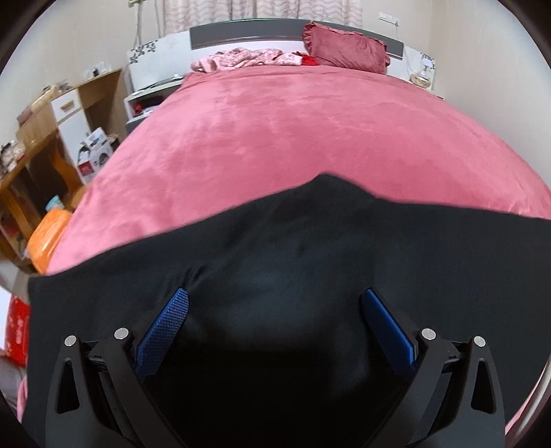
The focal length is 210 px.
Query: Find the distance between the black pants at pixel (293, 248) and the camera. I need it in centimeters. Round it.
Result: Approximately 13 cm.
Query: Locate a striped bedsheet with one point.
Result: I don't see the striped bedsheet anywhere in the frame.
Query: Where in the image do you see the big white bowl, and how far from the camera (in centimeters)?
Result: I can't tell, because I don't see any big white bowl.
